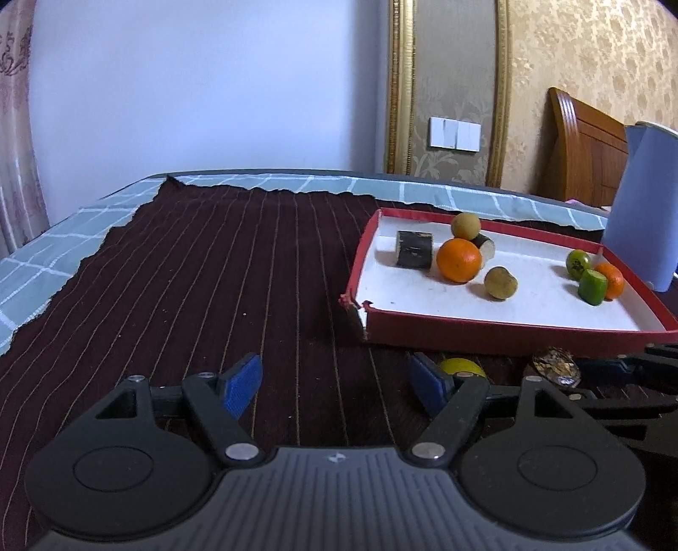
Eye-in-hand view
**Give the depth of pixel (539, 129) relative to the camera. Roughly is fine. Write numbers in words.**
Thirty-five inches.

**How do pixel (461, 437) and pixel (502, 43) compare, which is closer to the camera?**
Pixel (461, 437).

**the depth at pixel (398, 419)? Roughly is fine. Write numbers in words.**
Six inches.

**I want to know how far pixel (593, 226) is from the camera. Roughly is fine. Write numbers in words.**
Nineteen inches.

**Identify the one closer to the camera: pixel (437, 129) or pixel (370, 209).**
Pixel (370, 209).

**How far is pixel (502, 43) away from pixel (593, 226)? Roughly is fine. Write numbers in words.**
Twenty-six inches.

**Please give distance of pixel (539, 129) from pixel (461, 437). Roughly is fine. Write numbers in words.**
Forty-nine inches.

